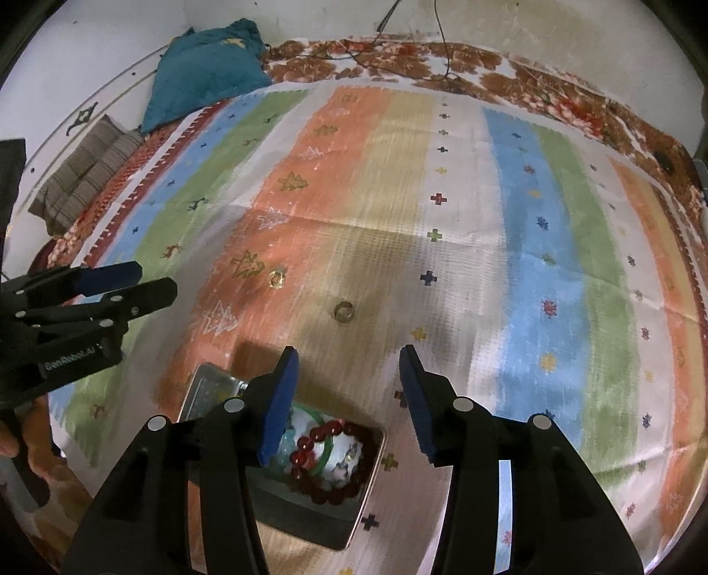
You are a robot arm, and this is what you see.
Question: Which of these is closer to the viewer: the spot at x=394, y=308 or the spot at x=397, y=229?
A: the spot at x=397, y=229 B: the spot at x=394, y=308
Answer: B

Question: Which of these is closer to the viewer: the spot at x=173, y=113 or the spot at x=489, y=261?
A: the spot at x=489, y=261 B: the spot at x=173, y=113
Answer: A

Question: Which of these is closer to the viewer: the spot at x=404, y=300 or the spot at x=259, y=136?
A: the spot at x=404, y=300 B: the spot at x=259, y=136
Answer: A

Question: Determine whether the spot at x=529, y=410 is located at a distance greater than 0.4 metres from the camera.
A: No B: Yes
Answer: A

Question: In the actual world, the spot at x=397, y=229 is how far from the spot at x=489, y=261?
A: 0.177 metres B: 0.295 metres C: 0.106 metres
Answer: C

